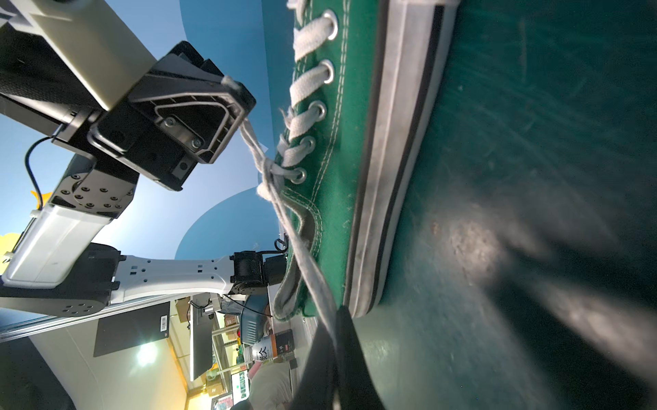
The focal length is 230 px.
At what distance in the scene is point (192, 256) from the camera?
32.87 inches

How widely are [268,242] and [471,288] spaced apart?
0.875 meters

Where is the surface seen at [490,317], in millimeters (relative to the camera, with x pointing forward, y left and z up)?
(80, -55, -42)

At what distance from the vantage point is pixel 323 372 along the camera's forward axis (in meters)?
0.064

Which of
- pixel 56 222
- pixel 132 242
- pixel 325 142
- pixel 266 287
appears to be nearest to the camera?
pixel 325 142

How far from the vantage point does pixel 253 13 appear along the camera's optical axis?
62.4 cm

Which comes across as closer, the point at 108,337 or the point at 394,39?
the point at 394,39

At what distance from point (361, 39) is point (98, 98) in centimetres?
16.4

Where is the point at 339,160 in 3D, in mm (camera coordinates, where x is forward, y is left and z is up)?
(109, -5, 12)

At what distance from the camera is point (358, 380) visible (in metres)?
0.061

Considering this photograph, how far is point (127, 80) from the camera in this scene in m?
0.150

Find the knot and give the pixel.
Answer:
(270, 169)

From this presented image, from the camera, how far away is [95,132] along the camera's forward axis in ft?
0.470

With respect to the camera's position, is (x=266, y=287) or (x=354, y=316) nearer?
(x=354, y=316)

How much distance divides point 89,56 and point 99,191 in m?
0.171

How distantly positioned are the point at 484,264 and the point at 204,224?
871 millimetres

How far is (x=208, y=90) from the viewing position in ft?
0.455

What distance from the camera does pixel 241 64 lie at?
662 mm
